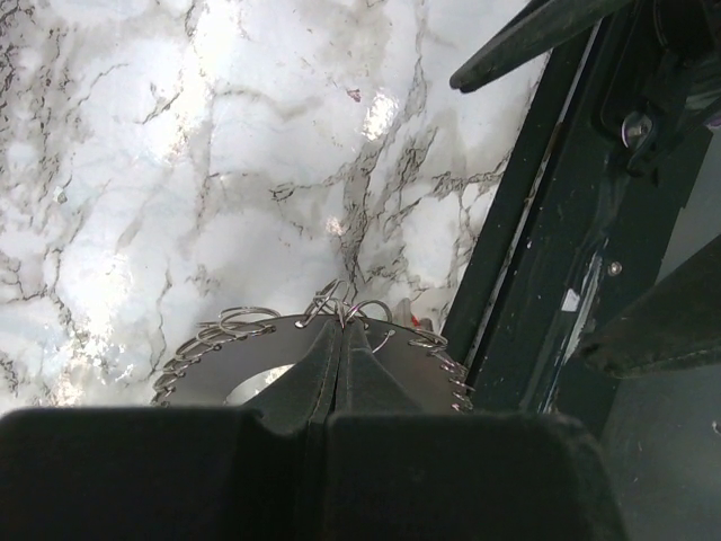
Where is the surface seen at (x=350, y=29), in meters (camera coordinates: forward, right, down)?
(0.241, -0.007, -0.136)

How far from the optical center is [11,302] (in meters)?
0.197

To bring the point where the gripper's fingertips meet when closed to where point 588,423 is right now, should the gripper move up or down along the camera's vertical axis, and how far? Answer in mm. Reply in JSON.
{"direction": "down", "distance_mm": 90}

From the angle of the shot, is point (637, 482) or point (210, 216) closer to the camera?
point (210, 216)

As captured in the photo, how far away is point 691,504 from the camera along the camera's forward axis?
0.373 meters

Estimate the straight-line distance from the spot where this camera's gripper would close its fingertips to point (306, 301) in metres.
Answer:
0.099

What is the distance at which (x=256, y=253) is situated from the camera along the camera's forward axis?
0.233 m

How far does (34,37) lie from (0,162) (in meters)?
0.057

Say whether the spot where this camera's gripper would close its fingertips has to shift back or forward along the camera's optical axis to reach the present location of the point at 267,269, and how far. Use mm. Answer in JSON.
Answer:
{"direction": "forward", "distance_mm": 87}

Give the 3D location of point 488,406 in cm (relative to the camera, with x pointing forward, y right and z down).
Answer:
(29.5, 8.4, 8.7)

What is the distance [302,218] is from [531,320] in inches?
6.76

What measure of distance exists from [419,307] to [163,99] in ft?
0.581

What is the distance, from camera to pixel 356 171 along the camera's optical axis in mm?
249

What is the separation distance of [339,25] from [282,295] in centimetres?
15.1

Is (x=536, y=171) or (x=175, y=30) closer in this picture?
(x=175, y=30)

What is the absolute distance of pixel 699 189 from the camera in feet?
1.133

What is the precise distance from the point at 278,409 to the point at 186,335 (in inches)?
6.53

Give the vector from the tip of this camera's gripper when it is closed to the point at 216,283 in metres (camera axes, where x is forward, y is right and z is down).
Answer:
(0.078, -0.069, -0.015)

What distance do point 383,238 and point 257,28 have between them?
0.421 feet

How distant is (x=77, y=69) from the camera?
19.9 centimetres

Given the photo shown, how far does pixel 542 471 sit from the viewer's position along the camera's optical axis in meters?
0.031

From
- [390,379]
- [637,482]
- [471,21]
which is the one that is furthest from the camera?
[637,482]

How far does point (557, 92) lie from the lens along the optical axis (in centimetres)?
29.5

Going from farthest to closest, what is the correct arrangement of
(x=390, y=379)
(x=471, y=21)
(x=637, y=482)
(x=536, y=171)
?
(x=637, y=482) → (x=536, y=171) → (x=471, y=21) → (x=390, y=379)

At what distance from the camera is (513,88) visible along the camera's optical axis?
0.281m

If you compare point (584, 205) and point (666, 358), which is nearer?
point (666, 358)

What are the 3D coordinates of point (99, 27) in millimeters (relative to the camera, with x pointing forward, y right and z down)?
(201, -121, -114)
